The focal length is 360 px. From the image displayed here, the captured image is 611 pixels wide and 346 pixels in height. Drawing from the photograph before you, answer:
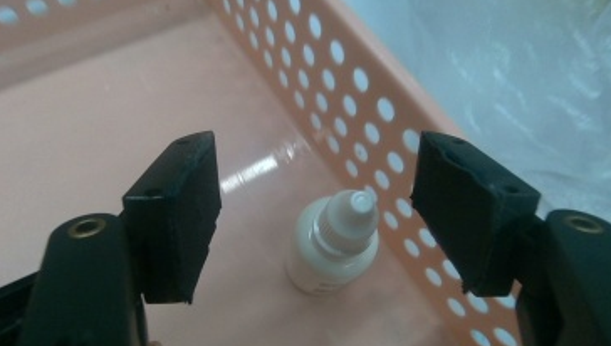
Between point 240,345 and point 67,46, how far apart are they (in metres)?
0.187

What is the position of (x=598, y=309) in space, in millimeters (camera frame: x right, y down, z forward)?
(42, 20, 53)

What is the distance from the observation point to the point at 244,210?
0.585ft

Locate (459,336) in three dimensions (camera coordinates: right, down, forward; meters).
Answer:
(0.068, 0.072, 0.159)

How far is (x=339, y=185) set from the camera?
0.617 feet

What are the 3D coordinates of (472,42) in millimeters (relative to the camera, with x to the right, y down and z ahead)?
(108, -84, 239)

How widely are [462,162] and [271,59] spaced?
5.09 inches

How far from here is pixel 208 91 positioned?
0.666ft

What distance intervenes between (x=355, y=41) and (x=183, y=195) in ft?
0.276

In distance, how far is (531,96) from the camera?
22.6 centimetres

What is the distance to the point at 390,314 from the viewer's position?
166 millimetres

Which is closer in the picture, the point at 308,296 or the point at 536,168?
the point at 308,296

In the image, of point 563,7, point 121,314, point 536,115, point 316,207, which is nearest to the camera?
point 121,314

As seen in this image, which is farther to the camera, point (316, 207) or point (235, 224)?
point (235, 224)

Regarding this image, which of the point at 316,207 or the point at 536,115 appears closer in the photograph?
the point at 316,207

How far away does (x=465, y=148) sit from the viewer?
0.094m

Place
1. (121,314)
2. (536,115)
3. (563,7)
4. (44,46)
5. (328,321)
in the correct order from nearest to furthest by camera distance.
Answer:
1. (121,314)
2. (328,321)
3. (44,46)
4. (536,115)
5. (563,7)

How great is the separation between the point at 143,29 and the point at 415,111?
175 millimetres

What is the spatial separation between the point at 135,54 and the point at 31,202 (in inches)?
3.80

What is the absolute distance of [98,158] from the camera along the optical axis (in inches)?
7.08

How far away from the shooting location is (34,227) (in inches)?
6.39

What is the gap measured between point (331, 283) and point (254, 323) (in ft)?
0.163

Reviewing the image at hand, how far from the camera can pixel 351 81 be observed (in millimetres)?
140
